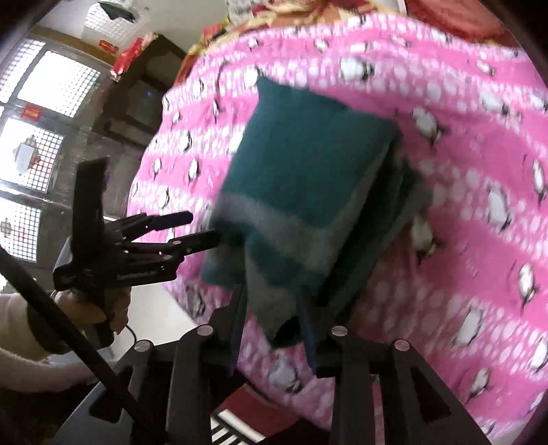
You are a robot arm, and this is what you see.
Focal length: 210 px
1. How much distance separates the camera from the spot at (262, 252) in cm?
19.1 centimetres
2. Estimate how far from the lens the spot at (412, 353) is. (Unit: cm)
6.0 centimetres
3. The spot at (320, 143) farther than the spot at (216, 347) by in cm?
10.3 centimetres
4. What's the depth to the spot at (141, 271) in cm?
14.9 centimetres
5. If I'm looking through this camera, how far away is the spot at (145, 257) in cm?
15.9 centimetres
